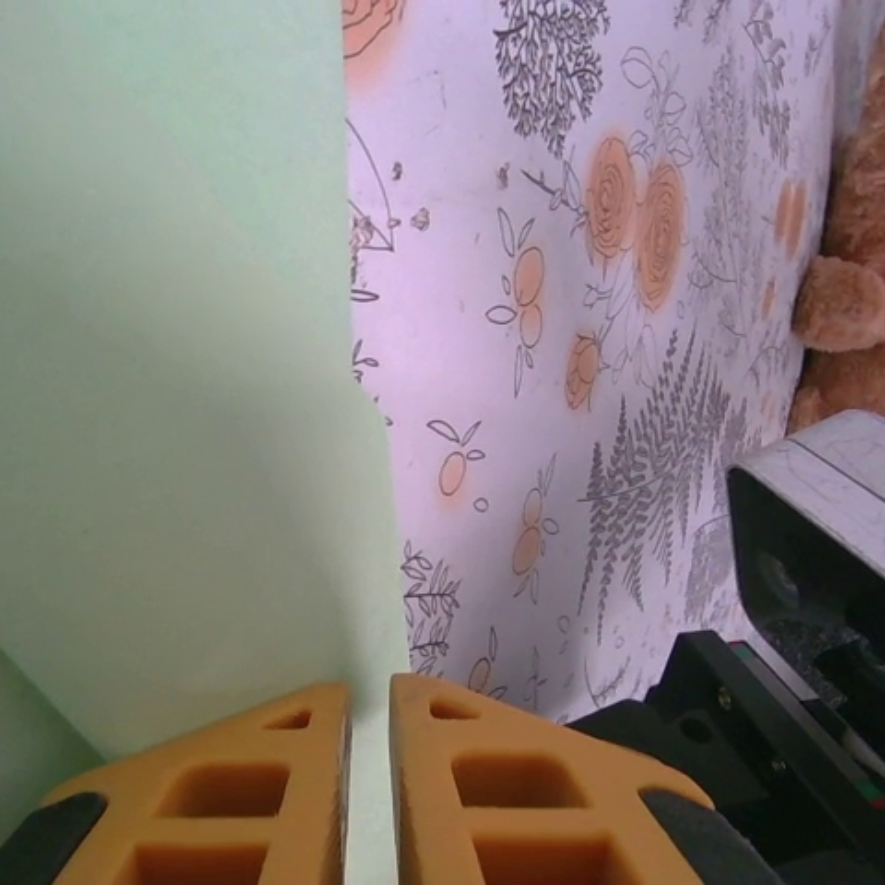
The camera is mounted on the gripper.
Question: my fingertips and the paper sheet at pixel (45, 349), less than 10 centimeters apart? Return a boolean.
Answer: True

